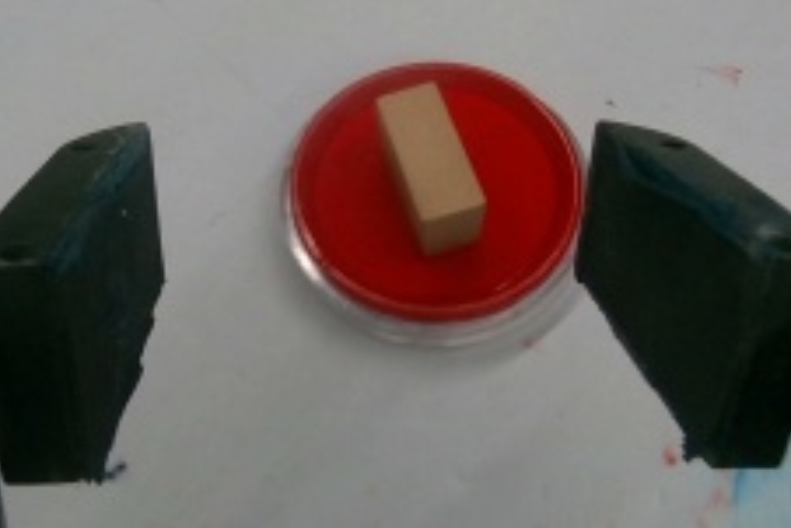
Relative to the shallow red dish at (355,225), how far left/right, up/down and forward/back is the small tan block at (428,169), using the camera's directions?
Right: 0.6 inches; up: 0.5 inches; back: 0.9 inches
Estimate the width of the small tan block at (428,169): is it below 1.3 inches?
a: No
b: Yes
b: Yes
